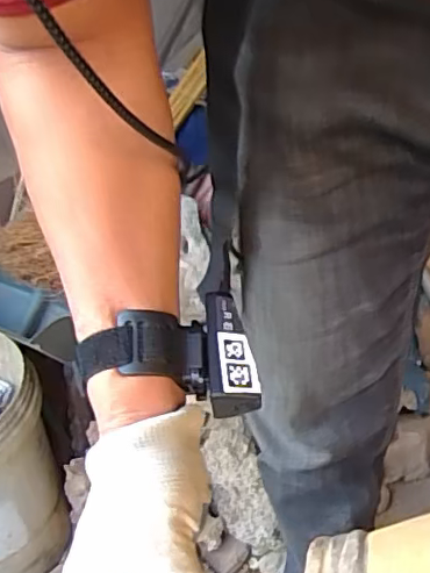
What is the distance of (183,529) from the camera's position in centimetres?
29.4

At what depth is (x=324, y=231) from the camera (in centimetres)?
49.0

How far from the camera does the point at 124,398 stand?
0.330m

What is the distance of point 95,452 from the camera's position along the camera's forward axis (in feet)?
1.082

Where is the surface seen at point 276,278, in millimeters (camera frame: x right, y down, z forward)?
(48, -3, 517)

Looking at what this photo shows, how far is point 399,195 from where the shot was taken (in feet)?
1.617

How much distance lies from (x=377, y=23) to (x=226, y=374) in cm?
23.1

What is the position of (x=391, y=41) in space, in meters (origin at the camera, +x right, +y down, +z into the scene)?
(0.106, -0.142, 0.427)

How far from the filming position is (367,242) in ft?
1.638

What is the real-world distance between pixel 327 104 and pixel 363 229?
0.099 metres

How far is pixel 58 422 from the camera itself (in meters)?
1.112

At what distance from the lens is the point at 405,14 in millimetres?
423

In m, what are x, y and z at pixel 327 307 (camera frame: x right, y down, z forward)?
(0.088, 0.020, 0.516)

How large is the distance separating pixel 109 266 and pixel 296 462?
317 millimetres

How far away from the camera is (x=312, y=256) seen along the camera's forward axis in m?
0.501
